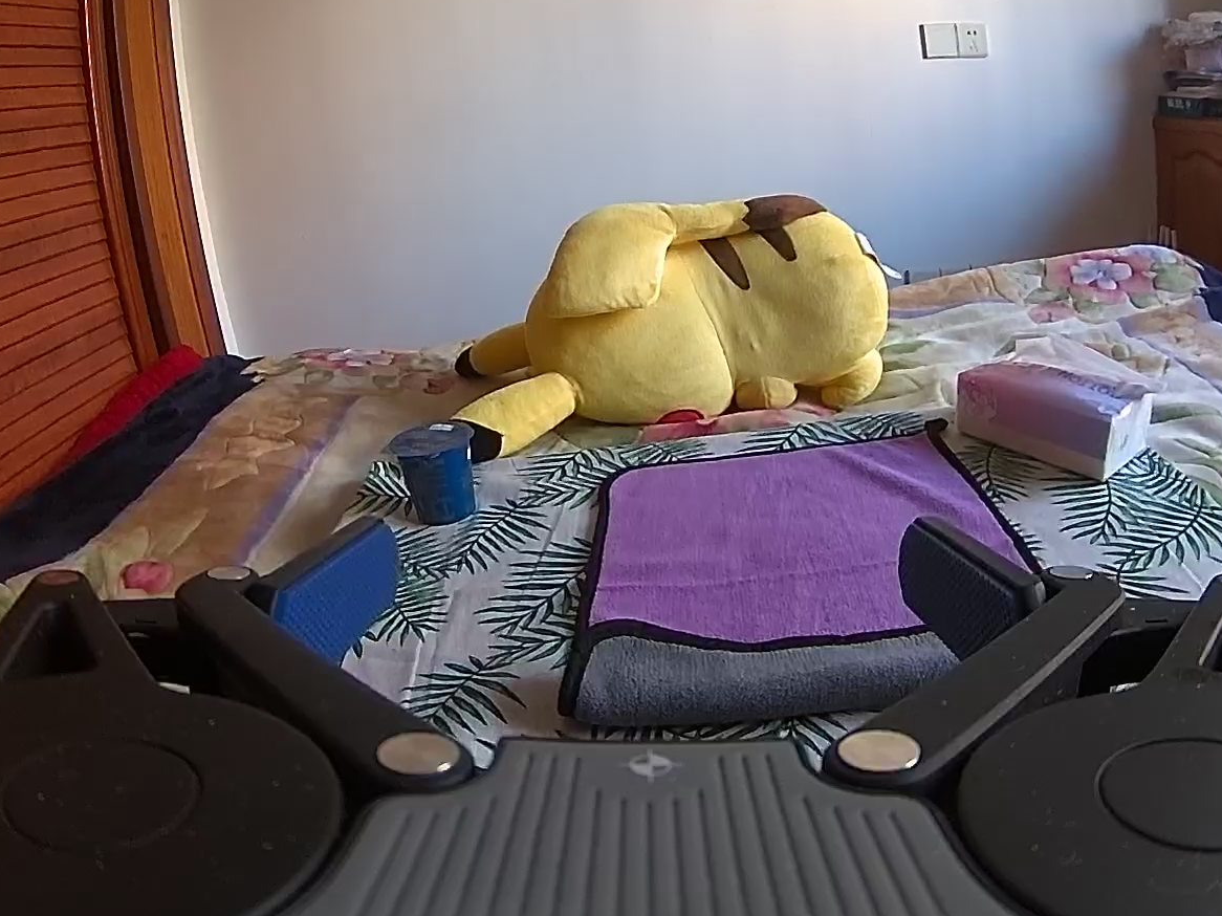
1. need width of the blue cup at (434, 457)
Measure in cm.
Close to 5.3 centimetres.
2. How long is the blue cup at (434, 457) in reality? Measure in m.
0.079 metres or so.
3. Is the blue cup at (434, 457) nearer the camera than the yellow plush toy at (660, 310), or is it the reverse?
Looks like the blue cup.
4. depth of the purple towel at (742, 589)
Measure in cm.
The camera is 46.7 centimetres from the purple towel at (742, 589).
